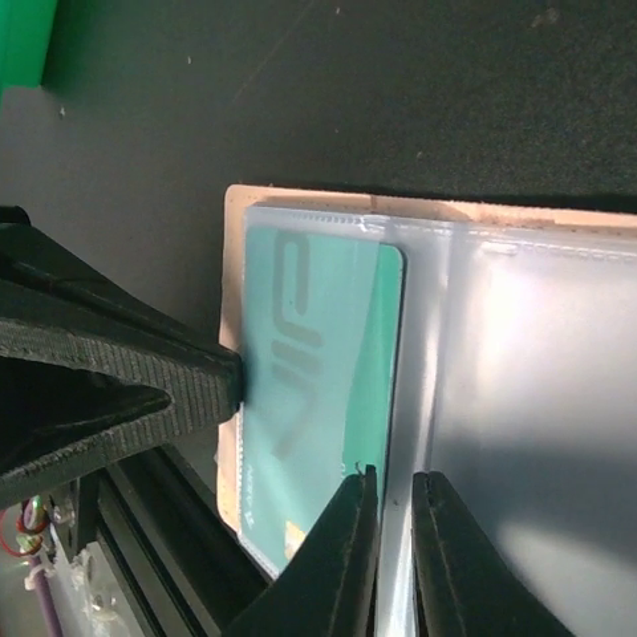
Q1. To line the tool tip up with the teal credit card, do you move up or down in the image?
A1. Up.

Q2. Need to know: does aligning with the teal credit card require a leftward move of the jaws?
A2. Yes.

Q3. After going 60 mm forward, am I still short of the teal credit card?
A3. No.

